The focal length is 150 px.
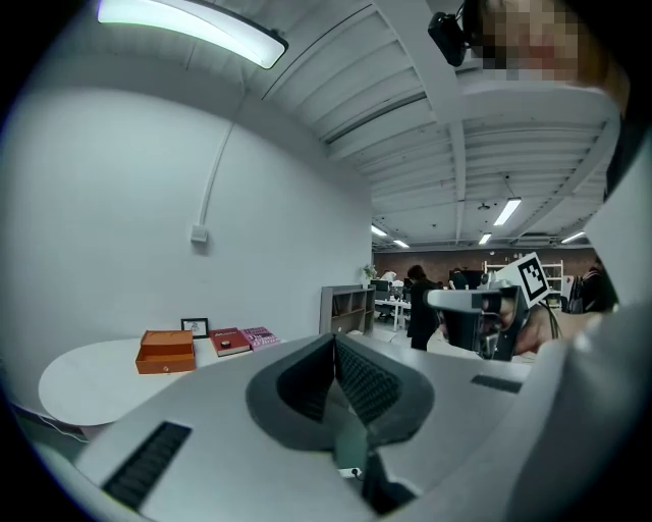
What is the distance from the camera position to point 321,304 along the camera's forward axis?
1412 millimetres

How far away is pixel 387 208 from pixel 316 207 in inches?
90.74

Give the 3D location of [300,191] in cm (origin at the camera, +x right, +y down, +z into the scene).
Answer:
(-23.7, -59.8, 125.1)

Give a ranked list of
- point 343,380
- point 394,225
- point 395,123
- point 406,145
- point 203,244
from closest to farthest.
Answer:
point 343,380 < point 203,244 < point 395,123 < point 406,145 < point 394,225

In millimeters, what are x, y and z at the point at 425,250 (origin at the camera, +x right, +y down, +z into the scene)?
(3458, -360, 4920)

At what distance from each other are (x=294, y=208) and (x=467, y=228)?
453.2 centimetres

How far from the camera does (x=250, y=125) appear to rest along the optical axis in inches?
34.59

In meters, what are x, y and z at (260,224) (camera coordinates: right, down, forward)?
(-0.466, -0.247, 1.003)

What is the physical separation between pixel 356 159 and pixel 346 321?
1997mm

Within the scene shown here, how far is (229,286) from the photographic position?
85.3cm

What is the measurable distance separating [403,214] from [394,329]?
9.289 ft

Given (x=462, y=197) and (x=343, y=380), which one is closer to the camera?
(x=343, y=380)

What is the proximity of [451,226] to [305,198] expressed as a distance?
4222mm

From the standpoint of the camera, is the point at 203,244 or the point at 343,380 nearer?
the point at 343,380

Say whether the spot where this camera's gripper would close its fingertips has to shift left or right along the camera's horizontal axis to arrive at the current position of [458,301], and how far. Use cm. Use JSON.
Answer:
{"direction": "right", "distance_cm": 14.7}

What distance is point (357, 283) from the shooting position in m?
1.875

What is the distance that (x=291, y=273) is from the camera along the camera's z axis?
1195mm

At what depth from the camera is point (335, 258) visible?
1585 millimetres

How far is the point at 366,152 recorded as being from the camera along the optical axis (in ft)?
5.323

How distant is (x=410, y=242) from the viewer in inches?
193.33

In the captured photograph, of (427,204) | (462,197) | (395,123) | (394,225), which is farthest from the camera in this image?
(394,225)

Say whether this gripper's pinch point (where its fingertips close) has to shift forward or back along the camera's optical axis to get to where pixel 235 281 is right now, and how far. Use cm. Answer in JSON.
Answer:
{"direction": "forward", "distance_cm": 77.3}

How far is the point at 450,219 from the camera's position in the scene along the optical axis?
10.088 ft

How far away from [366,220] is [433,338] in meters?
2.986

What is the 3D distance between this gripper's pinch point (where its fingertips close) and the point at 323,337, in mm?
13

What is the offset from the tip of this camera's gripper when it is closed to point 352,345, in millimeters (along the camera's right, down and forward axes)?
(8, 1, -19)

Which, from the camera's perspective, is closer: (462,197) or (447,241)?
(462,197)
